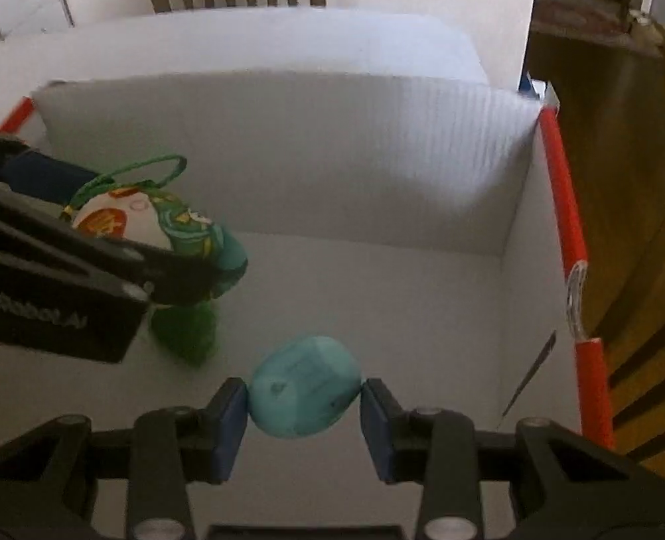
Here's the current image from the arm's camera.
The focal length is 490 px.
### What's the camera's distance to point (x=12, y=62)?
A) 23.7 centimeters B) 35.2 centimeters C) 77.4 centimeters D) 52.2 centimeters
D) 52.2 centimeters

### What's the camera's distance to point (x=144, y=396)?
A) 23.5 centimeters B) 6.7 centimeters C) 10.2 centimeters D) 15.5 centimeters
A) 23.5 centimeters

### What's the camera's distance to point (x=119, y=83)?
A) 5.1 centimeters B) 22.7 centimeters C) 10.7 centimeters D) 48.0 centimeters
B) 22.7 centimeters

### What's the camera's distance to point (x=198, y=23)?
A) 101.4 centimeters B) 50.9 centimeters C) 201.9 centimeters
B) 50.9 centimeters

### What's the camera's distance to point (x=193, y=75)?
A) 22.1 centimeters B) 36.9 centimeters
A) 22.1 centimeters

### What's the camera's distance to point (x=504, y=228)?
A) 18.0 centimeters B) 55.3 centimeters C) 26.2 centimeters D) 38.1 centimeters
C) 26.2 centimeters

